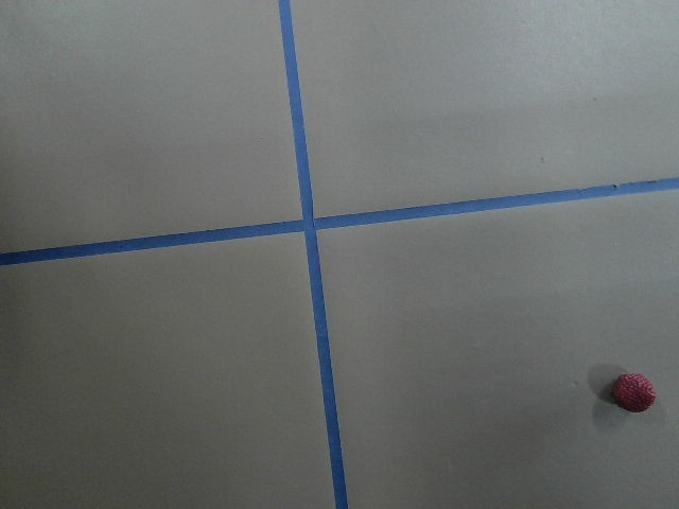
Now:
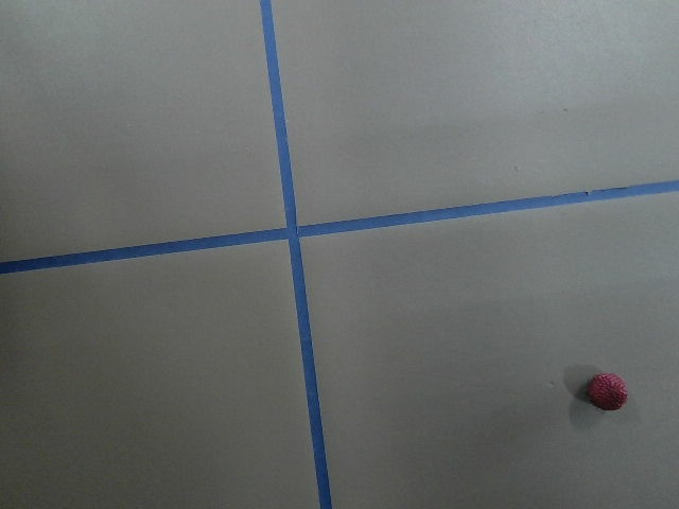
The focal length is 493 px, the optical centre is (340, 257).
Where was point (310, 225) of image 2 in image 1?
[327, 217]
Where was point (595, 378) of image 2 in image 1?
[621, 378]
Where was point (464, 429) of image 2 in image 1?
[484, 430]
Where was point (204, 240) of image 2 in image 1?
[216, 231]
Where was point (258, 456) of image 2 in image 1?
[272, 455]
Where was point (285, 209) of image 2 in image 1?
[302, 200]
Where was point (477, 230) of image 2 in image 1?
[501, 224]
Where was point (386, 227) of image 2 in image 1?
[406, 220]
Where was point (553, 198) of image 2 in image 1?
[580, 192]
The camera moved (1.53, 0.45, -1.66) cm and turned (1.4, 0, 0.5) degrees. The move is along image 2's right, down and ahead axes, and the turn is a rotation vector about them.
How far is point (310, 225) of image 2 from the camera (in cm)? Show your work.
Same point in image 1: (327, 217)
Lens distortion: small
With the camera's turn undone = (327, 217) rotated by (-1.4, 0, -0.5) degrees = (327, 229)
Disparity in x = 327 - 310 = 17 px
Pixels from centre = 327 - 340 = -13 px
Depth = (focal length · move right - pixels from centre · move ahead) / disparity = (493 · 1.53 - (-13) · (-1.66)) / 17 = (754.29 - 21.58) / 17 = 732.71 / 17 = 43.1 cm
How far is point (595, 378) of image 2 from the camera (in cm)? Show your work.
Same point in image 1: (621, 378)
Lens distortion: small
With the camera's turn undone = (621, 378) rotated by (-1.4, 0, -0.5) degrees = (624, 388)
Disparity in x = 624 - 595 = 29 px
Pixels from centre = 624 - 340 = 284 px
Depth = (focal length · move right - pixels from centre · move ahead) / disparity = (493 · 1.53 - 284 · (-1.66)) / 29 = (754.29 - (-471.44)) / 29 = 1225.73 / 29 = 42.3 cm
